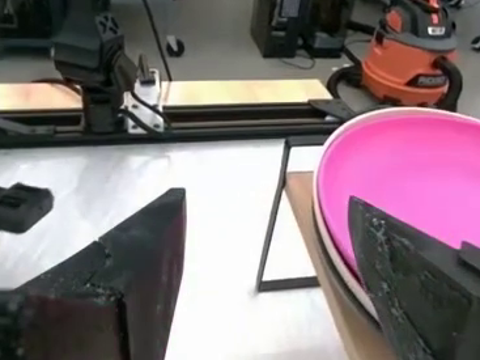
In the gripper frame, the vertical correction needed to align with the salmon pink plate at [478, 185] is 8.1 cm down.
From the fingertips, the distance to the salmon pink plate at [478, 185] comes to 24.6 cm.
